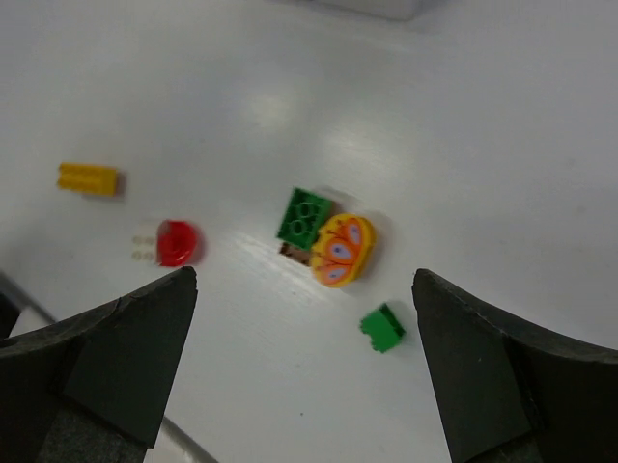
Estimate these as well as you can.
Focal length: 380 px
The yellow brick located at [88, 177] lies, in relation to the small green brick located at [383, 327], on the left side of it in the image.
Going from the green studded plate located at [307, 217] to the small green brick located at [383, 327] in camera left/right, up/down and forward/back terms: 0.061 m to the right, 0.087 m down and 0.023 m back.
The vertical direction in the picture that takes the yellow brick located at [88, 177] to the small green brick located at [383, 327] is down.
